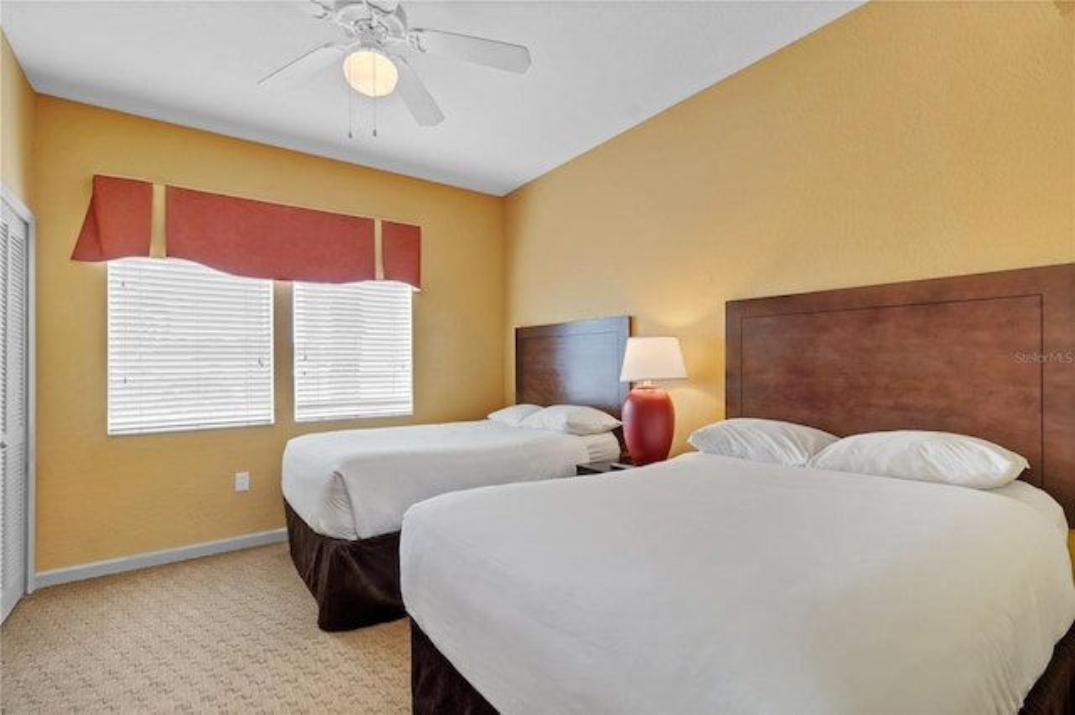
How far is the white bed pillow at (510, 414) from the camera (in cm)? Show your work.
Edge pixels: (489, 420), (541, 406)
Actual size ≈ 38.2 cm
Size in the image = √((541 - 489)² + (420 - 406)²) = 54 px
Focal length ≈ 530 px
Distance = focal length × actual size / size in the image = 530 × 38.2 / 54 = 374.9 cm
